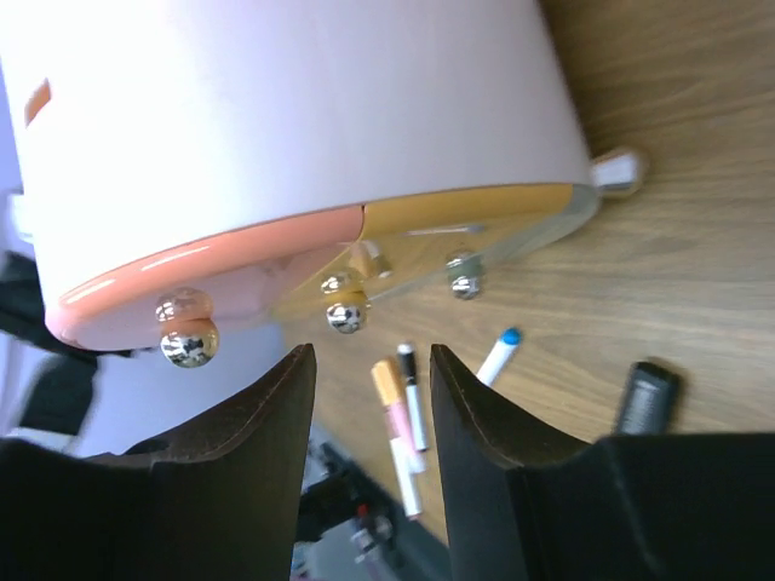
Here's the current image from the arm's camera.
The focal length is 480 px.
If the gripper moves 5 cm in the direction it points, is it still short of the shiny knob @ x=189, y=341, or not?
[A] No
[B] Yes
[A] No
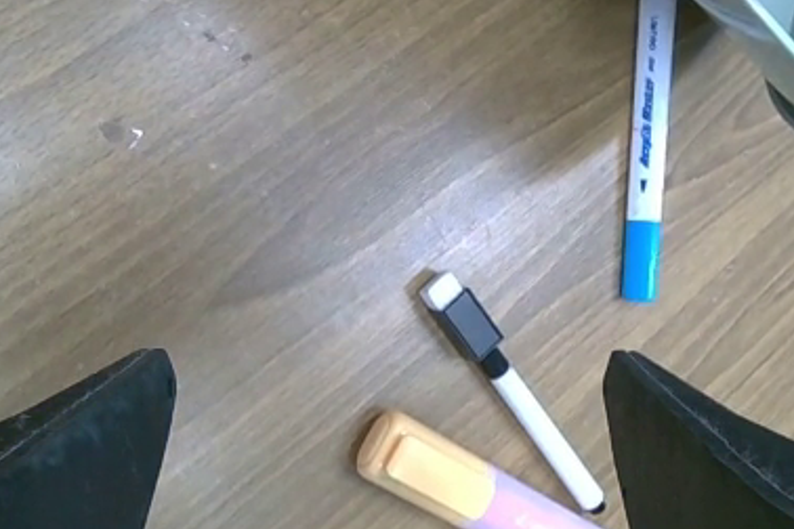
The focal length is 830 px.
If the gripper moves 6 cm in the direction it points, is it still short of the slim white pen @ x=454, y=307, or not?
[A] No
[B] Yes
[B] Yes
